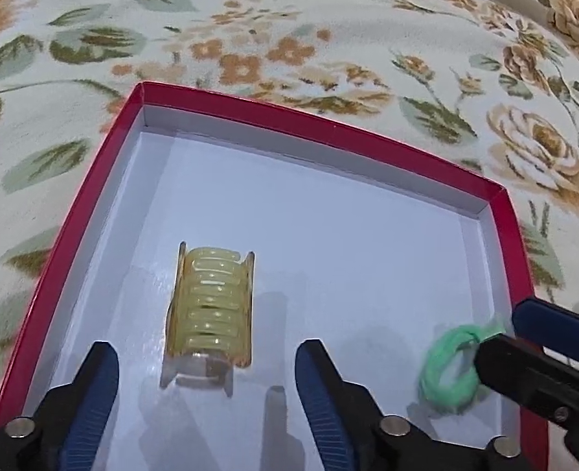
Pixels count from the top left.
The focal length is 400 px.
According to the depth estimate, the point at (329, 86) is 266mm from the camera.
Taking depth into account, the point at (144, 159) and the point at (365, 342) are 135mm apart.
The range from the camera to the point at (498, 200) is 220mm.
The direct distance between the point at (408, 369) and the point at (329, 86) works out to 190mm.
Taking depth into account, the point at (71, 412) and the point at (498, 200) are 237mm apart.
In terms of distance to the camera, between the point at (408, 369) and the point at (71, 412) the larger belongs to the point at (408, 369).
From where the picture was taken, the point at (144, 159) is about 184mm away.
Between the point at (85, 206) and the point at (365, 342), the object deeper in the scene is the point at (365, 342).
